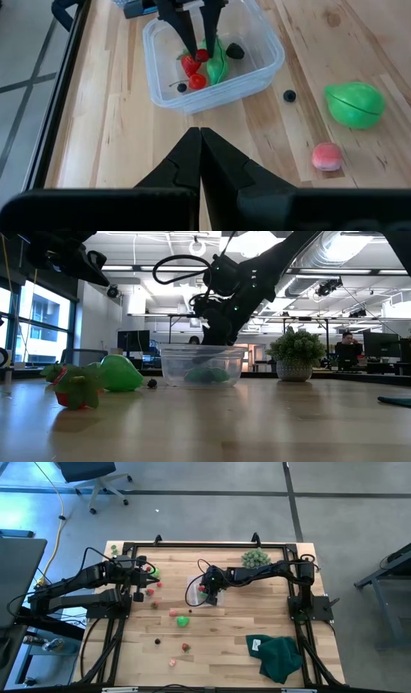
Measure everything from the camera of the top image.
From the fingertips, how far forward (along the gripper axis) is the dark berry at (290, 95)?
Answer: Something like 19.6 centimeters.
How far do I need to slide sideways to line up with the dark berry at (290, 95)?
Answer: Close to 12.8 centimeters to the right.
